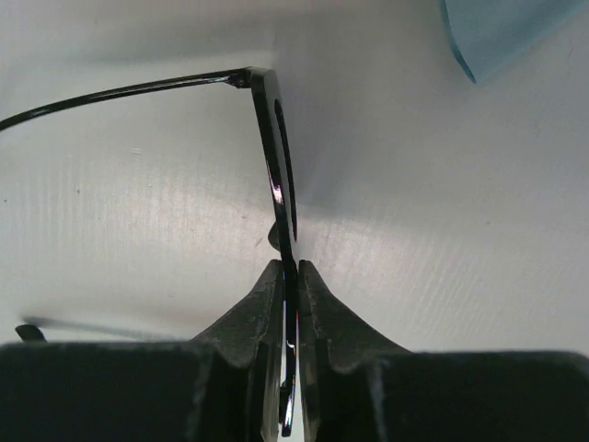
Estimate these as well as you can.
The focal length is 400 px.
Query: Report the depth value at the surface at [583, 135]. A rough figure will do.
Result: 15 cm
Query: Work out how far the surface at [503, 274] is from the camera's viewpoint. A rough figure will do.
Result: 17 cm
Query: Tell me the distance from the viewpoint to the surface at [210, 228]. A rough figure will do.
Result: 18 cm
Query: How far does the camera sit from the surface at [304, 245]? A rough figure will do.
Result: 18 cm
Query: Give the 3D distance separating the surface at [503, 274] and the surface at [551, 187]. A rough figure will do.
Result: 4 cm
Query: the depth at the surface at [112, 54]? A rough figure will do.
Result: 15 cm
